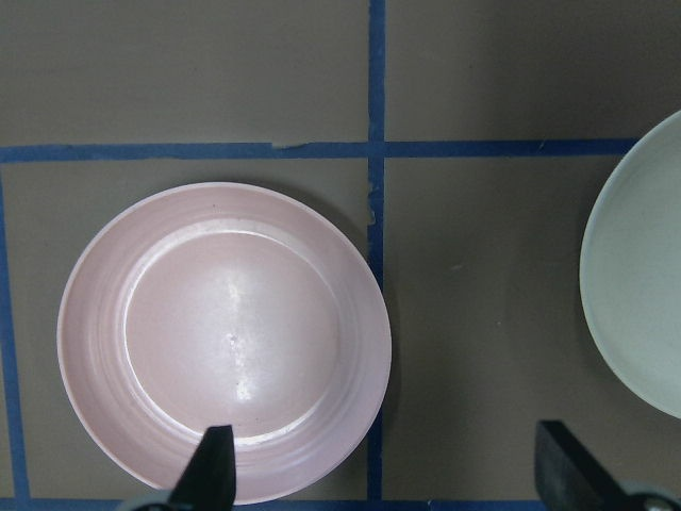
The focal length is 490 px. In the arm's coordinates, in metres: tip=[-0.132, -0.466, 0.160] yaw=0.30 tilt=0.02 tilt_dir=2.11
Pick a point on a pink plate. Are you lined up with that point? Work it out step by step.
Pink plate: pixel (218, 306)
Going straight down, the gripper lands at: (366, 326)
Offset right in the picture ≈ -0.095 m
Offset up in the picture ≈ 0.014 m
Picture right, in the arm's axes = (cos(yaw), sin(yaw)) = (cos(0.30), sin(0.30)) = (0.955, 0.296)
Picture up, in the arm's axes = (-sin(yaw), cos(yaw)) = (-0.296, 0.955)
Move = offset right · picture right + offset up · picture up = -0.095 · (0.955, 0.296) + 0.014 · (-0.296, 0.955) = (-0.095, -0.015) m
Target = tip + move = (-0.132, -0.466) + (-0.095, -0.015) = (-0.227, -0.481) m
Distance to move = √((-0.095)² + (-0.015)²) = 0.096 m
Lined up (within 0.02 m)? 0.096 ≥ 0.02, so no
